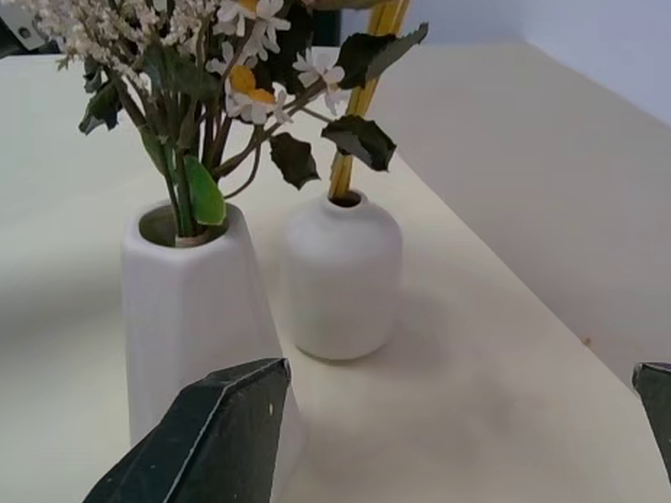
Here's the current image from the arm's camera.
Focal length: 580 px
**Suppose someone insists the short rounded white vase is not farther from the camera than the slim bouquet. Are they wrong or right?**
wrong

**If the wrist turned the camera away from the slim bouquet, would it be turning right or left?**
right

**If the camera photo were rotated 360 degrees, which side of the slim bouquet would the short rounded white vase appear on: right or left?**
right

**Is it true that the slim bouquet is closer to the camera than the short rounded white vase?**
yes

